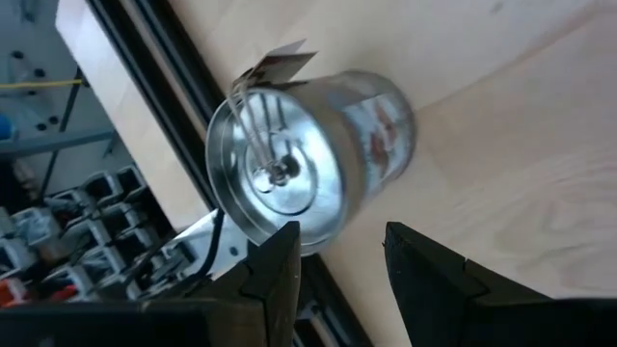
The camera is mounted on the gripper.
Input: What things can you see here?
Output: A silver metal can or cup with a tag tied on, a pale wooden surface, dark gripper fingers, black rails, and a rack of grey and black parts.
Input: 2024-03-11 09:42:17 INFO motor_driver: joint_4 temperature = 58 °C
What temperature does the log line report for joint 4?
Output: The log line reports 58 °C for joint 4.
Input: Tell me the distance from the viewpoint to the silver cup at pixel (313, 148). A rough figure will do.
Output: 5 inches
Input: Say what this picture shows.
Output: It shows a robot gripper's view of a silver metal container lying on its side on a pale wooden surface.
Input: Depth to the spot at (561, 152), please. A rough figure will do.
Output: 6 inches
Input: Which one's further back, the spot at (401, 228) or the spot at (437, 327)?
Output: The spot at (401, 228)
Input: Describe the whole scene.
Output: A shiny metal can-like container with a string and a tag lies on its side on a light wooden surface, with two dark gripper fingers reaching in from the bottom edge. Black rails run along the left side of the wood. Beyond them is a blurry area with grey and black parts, a few of them red.
